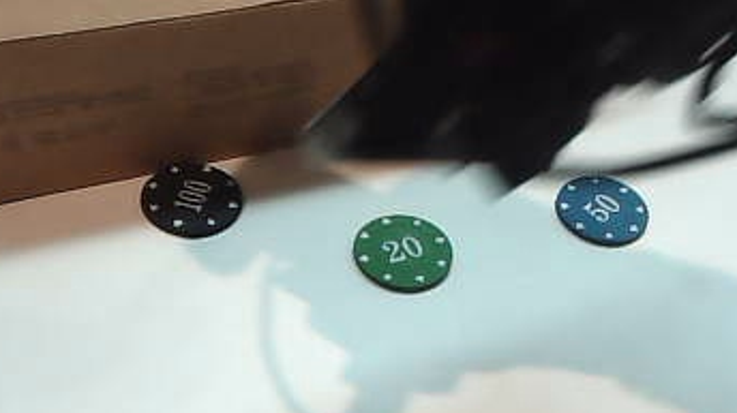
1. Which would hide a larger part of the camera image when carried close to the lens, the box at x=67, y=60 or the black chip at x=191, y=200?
the box
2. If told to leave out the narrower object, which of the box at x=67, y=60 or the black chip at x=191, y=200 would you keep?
the box
